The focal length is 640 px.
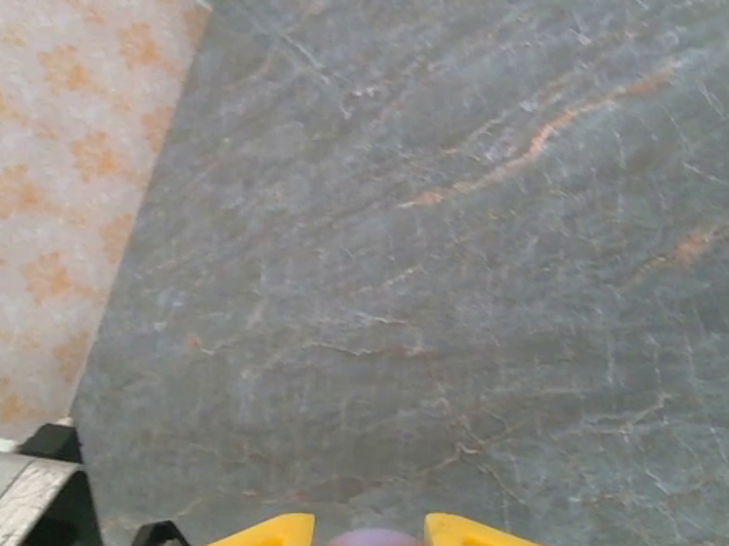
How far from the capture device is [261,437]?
43.4 centimetres

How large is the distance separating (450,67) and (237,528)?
0.345 m

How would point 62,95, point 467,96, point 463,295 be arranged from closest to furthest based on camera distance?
point 463,295 < point 467,96 < point 62,95

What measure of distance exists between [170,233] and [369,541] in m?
0.564

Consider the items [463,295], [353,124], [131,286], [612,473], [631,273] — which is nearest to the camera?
[612,473]

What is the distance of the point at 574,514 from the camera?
28.5 cm

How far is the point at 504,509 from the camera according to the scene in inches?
12.08

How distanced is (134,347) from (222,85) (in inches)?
10.78

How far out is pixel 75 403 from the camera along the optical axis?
0.619 metres

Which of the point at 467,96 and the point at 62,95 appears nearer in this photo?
the point at 467,96

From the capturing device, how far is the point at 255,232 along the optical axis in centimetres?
52.5

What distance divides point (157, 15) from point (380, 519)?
656mm

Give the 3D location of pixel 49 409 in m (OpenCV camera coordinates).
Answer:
(-0.344, 0.150, 0.691)

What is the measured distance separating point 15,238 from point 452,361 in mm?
517

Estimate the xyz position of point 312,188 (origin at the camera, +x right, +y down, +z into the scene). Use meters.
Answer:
(-0.040, -0.065, 0.496)

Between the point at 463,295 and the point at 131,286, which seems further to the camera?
the point at 131,286

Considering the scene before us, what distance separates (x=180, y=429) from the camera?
0.496 metres

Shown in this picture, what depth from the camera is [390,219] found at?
1.410 feet

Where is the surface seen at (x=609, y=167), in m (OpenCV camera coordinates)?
(0.130, -0.056, 0.338)

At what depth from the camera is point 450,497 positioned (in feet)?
1.076

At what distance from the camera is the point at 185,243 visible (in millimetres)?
590

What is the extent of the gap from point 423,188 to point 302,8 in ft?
0.915

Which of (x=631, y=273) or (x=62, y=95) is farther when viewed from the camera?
(x=62, y=95)
